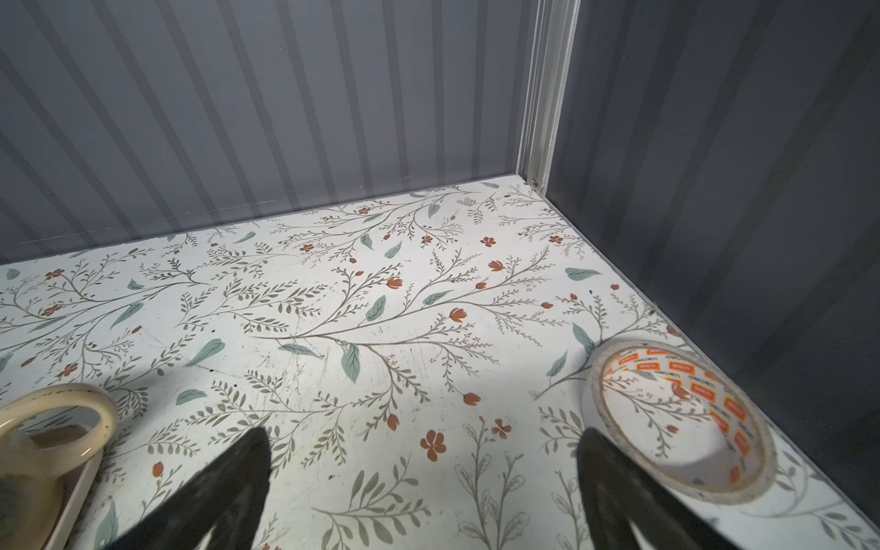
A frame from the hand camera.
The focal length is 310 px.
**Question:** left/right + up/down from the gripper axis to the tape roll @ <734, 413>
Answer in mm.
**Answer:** right 182, then down 65

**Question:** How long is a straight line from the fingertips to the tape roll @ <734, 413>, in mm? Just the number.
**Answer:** 204

